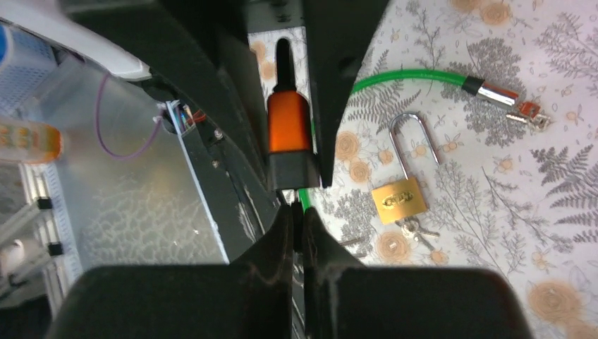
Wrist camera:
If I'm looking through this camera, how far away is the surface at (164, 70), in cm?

~8.8 centimetres

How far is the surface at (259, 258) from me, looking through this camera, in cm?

~8.2 centimetres

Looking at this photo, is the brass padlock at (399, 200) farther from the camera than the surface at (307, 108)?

Yes

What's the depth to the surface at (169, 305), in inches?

~1.2 inches

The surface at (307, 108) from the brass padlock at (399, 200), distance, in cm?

~27.7 centimetres

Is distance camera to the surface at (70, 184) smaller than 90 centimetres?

Yes

